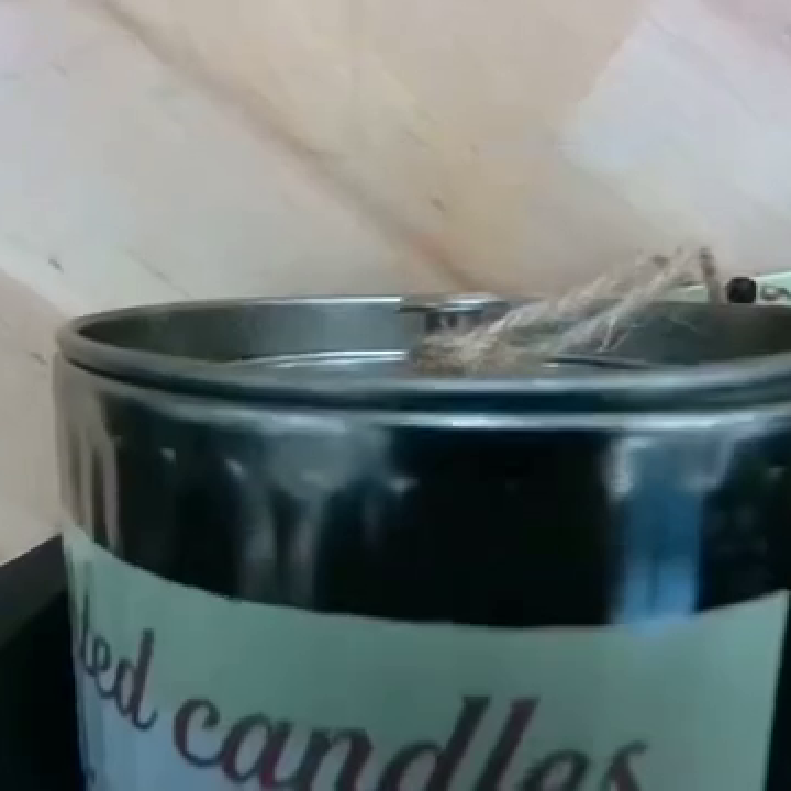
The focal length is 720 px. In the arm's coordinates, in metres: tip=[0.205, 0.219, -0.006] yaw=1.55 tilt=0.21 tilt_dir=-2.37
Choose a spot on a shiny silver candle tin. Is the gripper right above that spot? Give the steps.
Shiny silver candle tin: at (473, 548)
Where the gripper would land: (449, 519)
Error right in the image ≈ 0.005 m
Error up in the image ≈ 0.020 m (measured parallel to the ground, though from here the point appears below the landing spot)
Image right, in the arm's axes = (cos(yaw), sin(yaw)) = (cos(1.55), sin(1.55)) = (0.021, 1.000)
Image up, in the arm's axes = (-sin(yaw), cos(yaw)) = (-1.000, 0.021)
Move = error right × image right + error up × image up = 0.005 × (0.021, 1.000) + 0.020 × (-1.000, 0.021) = (-0.020, 0.005) m
Target = tip + move = (0.205, 0.219) + (-0.020, 0.005) = (0.185, 0.224) m
Distance to move = √((-0.020)² + 0.005²) = 0.021 m
Lined up (within 0.02 m)? 0.021 ≥ 0.02, so no
